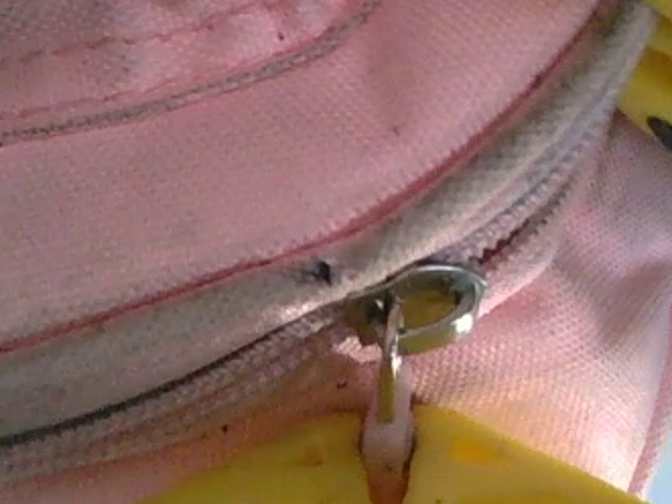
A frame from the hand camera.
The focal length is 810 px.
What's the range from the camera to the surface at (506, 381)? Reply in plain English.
97 mm or so.
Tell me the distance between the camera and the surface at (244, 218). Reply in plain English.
Somewhere near 79 mm.
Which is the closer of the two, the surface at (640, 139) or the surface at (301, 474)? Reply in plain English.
That would be the surface at (301, 474).
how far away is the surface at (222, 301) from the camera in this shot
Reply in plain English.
That's 81 mm.
